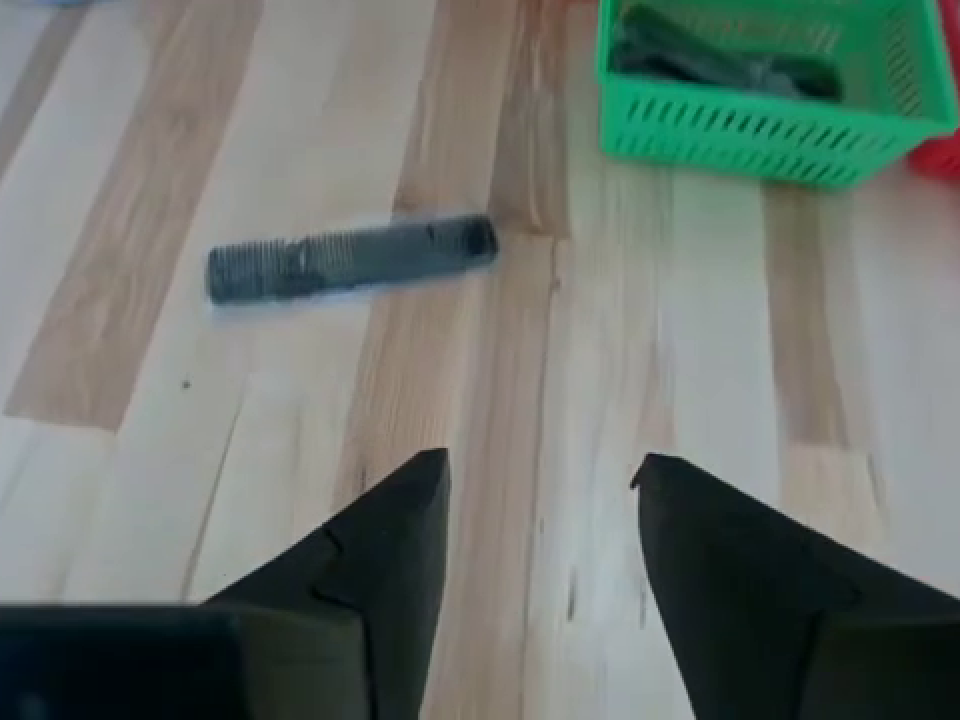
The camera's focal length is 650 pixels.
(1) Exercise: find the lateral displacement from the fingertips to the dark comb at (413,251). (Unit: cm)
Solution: 4.3 centimeters to the left.
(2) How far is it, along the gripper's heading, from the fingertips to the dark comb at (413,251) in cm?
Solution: About 19.5 centimeters.
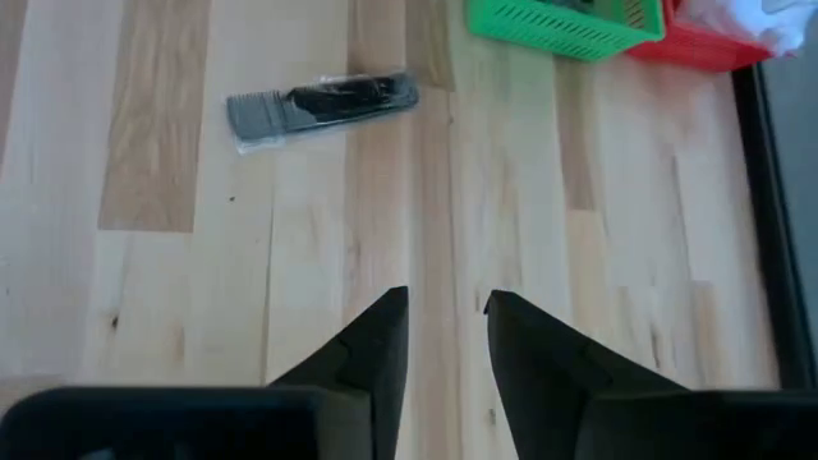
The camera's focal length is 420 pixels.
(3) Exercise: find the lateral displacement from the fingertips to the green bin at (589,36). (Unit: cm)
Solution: 12.7 centimeters to the right.
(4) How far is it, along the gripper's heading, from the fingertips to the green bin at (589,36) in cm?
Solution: About 25.4 centimeters.
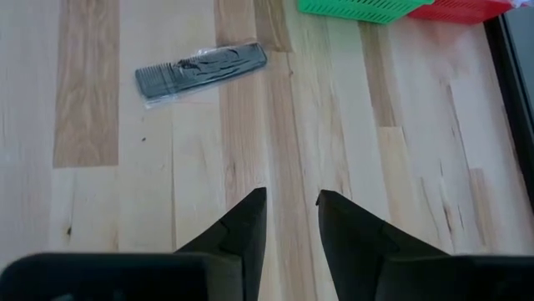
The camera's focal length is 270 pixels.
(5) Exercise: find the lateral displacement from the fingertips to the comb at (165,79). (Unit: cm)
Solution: 10.5 centimeters to the left.
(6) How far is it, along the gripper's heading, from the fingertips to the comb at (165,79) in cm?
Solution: About 16.0 centimeters.
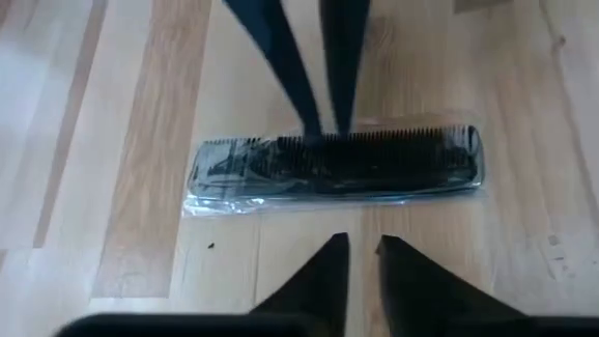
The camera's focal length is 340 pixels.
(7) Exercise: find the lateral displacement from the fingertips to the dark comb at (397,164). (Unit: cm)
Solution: 1.4 centimeters to the right.
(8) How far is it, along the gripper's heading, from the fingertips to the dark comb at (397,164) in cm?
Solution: About 2.9 centimeters.
